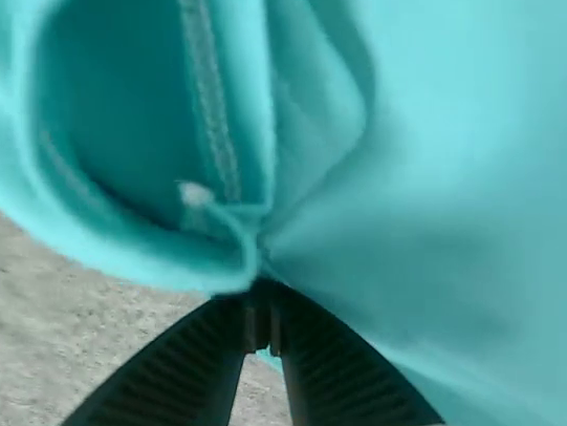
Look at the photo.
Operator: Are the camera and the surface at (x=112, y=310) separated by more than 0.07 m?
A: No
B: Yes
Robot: B: Yes
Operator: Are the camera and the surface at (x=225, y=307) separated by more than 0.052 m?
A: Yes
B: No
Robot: A: Yes
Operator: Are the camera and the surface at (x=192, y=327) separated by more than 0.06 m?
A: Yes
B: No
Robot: A: Yes
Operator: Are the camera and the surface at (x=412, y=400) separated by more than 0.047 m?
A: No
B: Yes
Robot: B: Yes
